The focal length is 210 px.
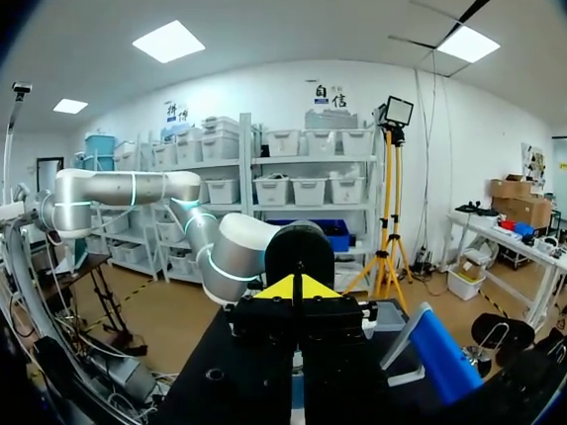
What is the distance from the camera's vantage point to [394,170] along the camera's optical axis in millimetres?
2076

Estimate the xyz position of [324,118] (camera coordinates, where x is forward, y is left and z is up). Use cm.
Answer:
(211.5, -43.9, 104.5)

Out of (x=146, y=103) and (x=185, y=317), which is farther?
(x=146, y=103)

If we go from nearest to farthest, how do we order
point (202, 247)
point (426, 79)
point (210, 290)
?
point (210, 290) → point (202, 247) → point (426, 79)

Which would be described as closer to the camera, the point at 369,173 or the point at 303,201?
the point at 303,201

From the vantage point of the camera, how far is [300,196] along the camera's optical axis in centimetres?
173.0

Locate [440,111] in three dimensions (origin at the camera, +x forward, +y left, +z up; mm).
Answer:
(1884, -2011, 1293)

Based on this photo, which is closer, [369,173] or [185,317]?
[185,317]

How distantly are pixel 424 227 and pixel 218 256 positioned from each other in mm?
2612

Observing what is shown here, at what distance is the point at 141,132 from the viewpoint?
96.72 inches

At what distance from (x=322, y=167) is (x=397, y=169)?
2.541 feet

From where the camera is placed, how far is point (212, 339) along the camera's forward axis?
555 mm

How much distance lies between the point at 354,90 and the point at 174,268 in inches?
118.83

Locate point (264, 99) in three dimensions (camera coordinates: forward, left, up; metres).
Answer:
(2.172, 0.239, 1.309)

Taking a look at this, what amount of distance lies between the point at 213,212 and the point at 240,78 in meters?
1.687

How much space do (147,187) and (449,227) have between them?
2.823 meters

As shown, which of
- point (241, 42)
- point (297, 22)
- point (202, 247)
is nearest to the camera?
point (202, 247)

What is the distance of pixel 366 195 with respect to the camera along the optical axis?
2.072 metres

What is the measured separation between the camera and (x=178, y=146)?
1877 mm

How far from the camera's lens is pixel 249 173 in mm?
1814

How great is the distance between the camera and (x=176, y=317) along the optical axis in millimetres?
1609

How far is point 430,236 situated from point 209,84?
3.505 meters

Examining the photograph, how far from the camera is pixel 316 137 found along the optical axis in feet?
5.594
